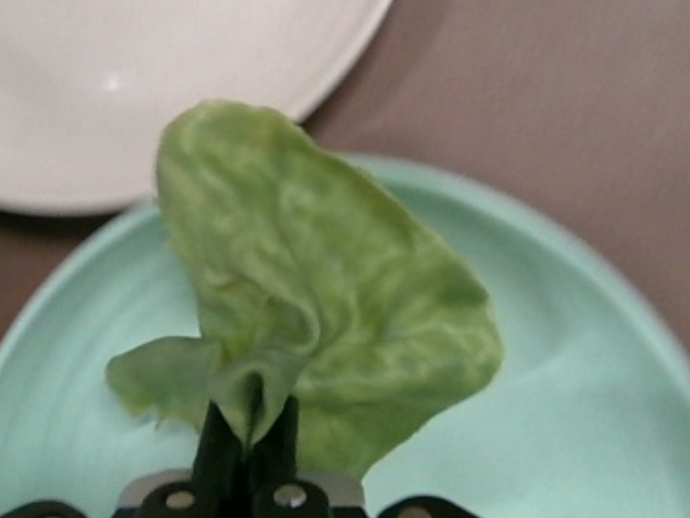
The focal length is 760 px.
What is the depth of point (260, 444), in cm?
13.8
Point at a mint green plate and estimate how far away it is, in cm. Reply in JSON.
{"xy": [593, 452], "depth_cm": 19.7}
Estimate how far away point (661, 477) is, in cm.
19.2
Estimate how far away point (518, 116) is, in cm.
22.1
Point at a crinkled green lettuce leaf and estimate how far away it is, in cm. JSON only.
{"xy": [335, 305], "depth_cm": 14.7}
